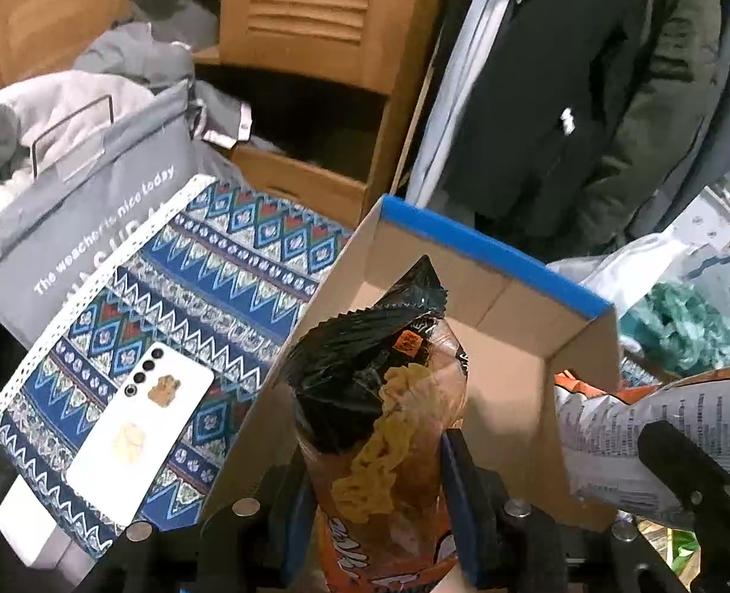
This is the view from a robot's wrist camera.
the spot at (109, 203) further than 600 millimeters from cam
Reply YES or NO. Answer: NO
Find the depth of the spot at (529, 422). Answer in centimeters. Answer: 30.9 centimeters
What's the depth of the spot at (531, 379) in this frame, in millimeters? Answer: 338 millimeters
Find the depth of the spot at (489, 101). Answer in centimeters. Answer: 44.7 centimeters
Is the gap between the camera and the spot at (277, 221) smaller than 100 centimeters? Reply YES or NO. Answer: YES
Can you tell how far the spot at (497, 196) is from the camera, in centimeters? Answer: 51.3 centimeters
